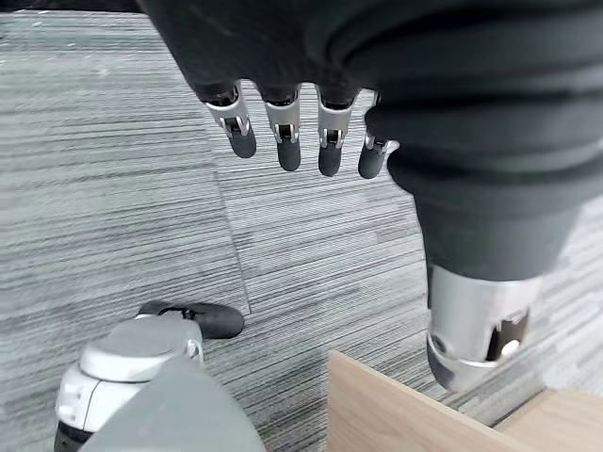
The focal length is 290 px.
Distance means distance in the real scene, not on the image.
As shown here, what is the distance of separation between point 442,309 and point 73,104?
2.279ft

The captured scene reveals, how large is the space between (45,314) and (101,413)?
1.213 feet

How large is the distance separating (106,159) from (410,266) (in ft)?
2.308

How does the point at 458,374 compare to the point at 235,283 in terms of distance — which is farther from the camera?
the point at 235,283

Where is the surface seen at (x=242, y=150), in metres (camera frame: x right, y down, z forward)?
(-0.039, -0.055, 0.177)

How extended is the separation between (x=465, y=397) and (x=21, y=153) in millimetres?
1088

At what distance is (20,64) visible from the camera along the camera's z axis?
1.664ft

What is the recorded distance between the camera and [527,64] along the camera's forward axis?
44 mm

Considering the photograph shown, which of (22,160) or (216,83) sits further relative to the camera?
(22,160)

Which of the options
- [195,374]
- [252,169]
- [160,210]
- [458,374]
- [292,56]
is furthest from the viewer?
[252,169]

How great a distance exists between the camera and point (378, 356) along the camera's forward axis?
27.21 inches

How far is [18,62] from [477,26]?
0.758 meters

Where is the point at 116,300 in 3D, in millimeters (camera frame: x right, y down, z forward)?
(-331, 101, 515)

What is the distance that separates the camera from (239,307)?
1.935 feet

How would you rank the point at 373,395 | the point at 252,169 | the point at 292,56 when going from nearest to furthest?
the point at 292,56 → the point at 373,395 → the point at 252,169

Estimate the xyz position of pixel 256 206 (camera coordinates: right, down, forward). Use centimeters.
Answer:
(-10.9, -7.8, 63.5)

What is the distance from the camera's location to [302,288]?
0.646 meters

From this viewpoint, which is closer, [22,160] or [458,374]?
[458,374]

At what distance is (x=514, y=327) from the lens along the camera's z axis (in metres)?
0.076

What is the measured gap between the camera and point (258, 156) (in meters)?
0.654

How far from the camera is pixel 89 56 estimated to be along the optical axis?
55.4cm

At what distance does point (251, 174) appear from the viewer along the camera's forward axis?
0.641m

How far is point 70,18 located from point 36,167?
300 mm
